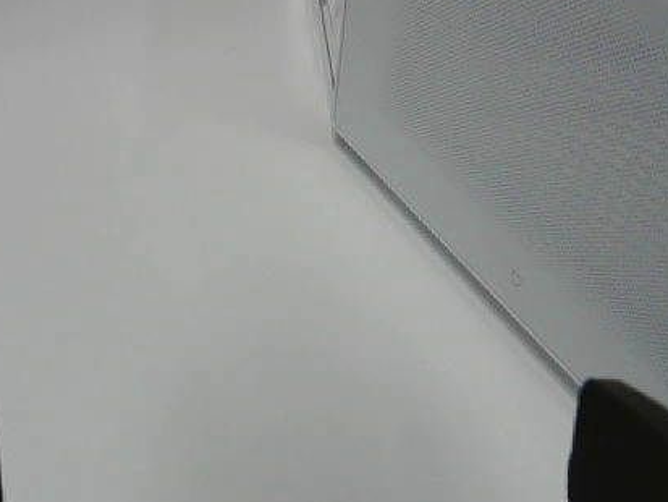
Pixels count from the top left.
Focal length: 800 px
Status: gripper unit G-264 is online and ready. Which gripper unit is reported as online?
Unit G-264.
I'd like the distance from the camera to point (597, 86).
roughly 33.4 cm
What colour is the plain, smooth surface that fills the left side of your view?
It is white, or a very light grey.
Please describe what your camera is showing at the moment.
The view is mostly a plain, pale surface, with a light grey panel that has a fine dotted texture on the right. A dark shape, probably part of the gripper, pokes in at the lower right corner. No loose objects stand out on the pale surface.
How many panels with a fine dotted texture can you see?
Just one.
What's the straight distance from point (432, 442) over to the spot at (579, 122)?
roughly 16.5 cm
